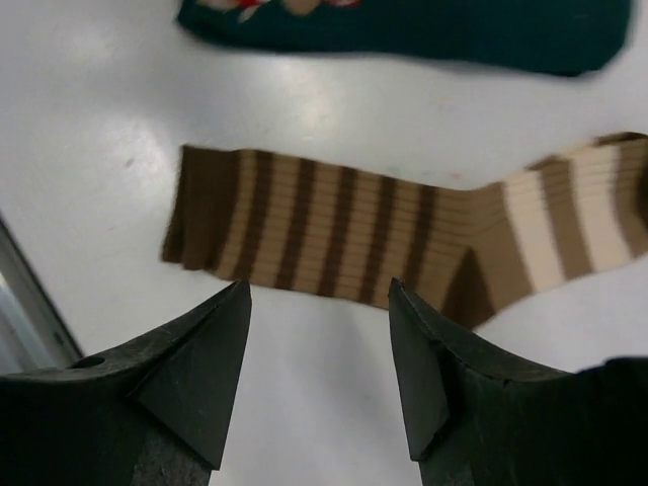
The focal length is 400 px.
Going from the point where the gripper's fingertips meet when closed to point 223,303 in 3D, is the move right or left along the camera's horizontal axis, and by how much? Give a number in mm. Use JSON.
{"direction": "left", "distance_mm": 27}

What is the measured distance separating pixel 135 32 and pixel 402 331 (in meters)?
0.222

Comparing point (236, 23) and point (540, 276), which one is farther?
point (540, 276)

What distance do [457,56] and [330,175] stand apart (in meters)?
0.103

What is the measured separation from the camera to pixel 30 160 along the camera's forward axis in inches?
8.80

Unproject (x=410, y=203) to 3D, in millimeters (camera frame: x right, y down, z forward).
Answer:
(46, -22, 236)

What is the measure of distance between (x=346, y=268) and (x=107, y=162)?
15.2cm

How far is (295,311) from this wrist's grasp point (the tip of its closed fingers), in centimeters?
10.0

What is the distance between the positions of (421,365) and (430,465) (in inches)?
0.84

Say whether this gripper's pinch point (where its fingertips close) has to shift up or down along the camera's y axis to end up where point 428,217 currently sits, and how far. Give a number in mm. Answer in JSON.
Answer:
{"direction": "up", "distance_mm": 33}

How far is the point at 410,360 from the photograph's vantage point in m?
0.107

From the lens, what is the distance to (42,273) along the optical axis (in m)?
0.229

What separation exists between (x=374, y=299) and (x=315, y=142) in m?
0.101

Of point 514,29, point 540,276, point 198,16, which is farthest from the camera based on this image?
point 540,276

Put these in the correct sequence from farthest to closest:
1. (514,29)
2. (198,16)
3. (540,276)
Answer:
(540,276) > (514,29) > (198,16)

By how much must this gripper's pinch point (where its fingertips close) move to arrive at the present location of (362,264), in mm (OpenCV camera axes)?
(24, -4, 91)

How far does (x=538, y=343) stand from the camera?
0.860ft

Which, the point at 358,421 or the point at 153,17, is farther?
the point at 358,421

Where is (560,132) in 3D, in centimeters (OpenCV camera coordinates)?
(14.6, -6.9, 25.2)

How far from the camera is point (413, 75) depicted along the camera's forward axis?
0.788 feet

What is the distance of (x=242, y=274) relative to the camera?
235mm

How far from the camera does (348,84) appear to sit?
0.778 ft

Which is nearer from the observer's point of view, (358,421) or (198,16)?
(198,16)

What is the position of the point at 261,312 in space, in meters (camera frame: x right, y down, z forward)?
(-0.043, 0.044, 0.243)

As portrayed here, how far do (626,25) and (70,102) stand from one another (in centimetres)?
33.0

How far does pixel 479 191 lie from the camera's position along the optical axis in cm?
24.0

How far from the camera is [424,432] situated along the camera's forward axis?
91 millimetres
